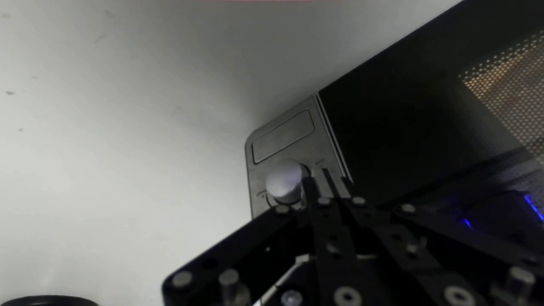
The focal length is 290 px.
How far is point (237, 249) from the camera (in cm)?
9.8
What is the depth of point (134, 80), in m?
0.23
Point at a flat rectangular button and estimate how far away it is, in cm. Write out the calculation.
Position in the image: (284, 136)
Endpoints: (253, 152), (312, 119)
Size in the image = sqrt((312 - 253)^2 + (152 - 119)^2) = 68 px
True size: about 5.8 cm
Distance = focal length * true size / size in the image = 290 * 5.8 / 68 = 24.7 cm
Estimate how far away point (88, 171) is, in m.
0.30
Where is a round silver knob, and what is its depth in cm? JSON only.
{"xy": [284, 181], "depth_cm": 20.3}
